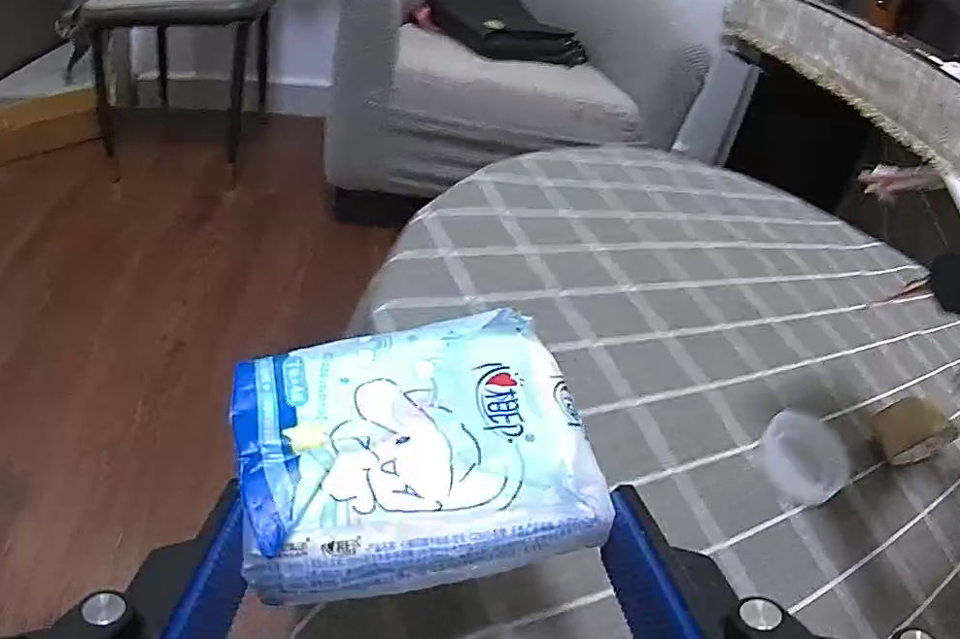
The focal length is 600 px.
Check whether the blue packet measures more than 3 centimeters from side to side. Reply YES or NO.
YES
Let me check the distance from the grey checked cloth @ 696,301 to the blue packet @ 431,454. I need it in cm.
roughly 21.0 centimeters
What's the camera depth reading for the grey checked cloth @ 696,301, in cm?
roughly 27.3 centimeters
